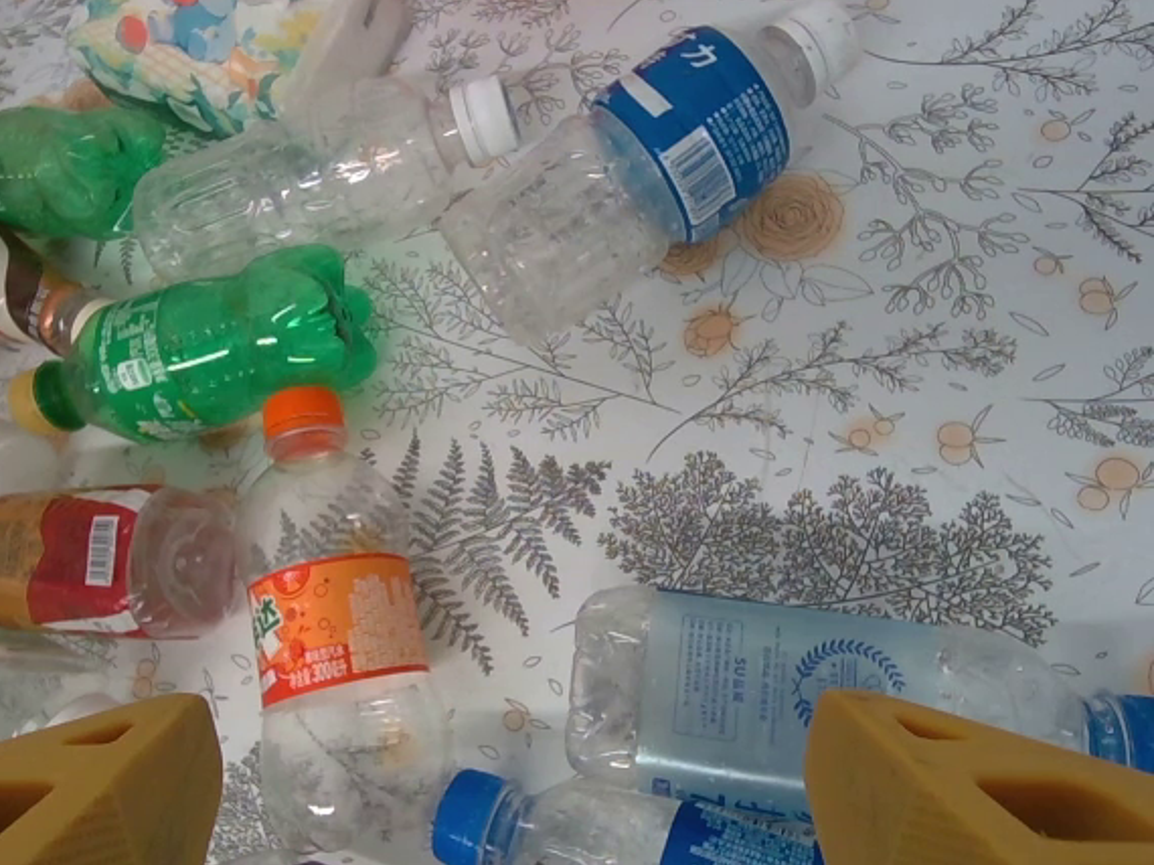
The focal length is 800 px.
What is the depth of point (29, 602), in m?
0.298
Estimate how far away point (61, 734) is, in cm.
8.0
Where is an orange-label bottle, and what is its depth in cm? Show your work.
Position in the image: (337, 620)
Endpoints: (255, 640), (416, 609)
Size in the image = √((416 − 255)² + (640 − 609)²) = 164 px
Real size ≈ 5.4 cm
Distance from the camera = focal length × real size ÷ size in the image = 800 × 5.4 ÷ 164 = 26.3 cm
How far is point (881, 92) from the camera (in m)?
0.313
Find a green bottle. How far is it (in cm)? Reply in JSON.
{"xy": [179, 361], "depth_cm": 30.3}
